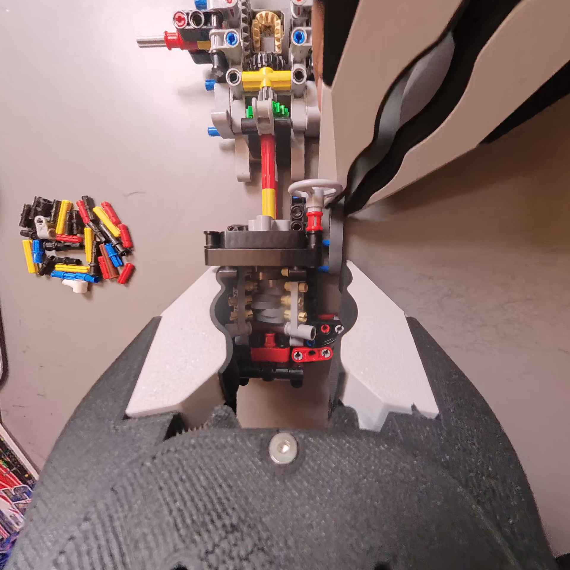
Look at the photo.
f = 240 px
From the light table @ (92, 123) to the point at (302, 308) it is 0.180m.
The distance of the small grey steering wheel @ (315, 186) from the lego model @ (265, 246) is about 0.033m.
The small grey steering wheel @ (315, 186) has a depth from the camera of 0.101m.
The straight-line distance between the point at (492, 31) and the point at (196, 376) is 0.127m.
